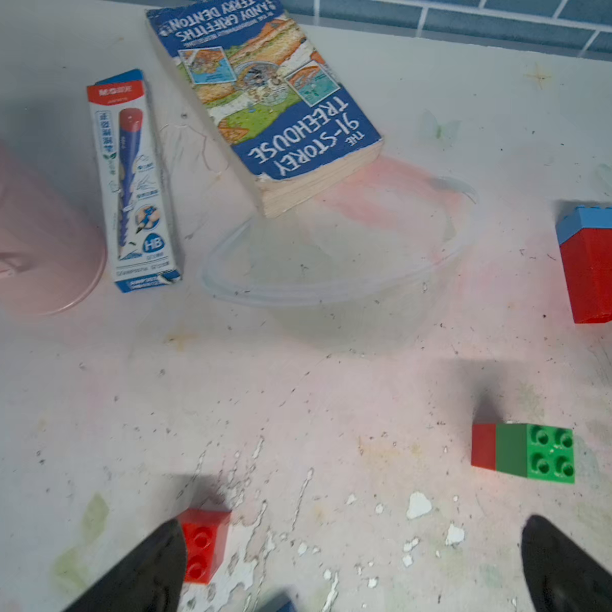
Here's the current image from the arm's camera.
I'd like the real length of the pencil box at 145,266, please.
Approx. 19.3 centimetres.

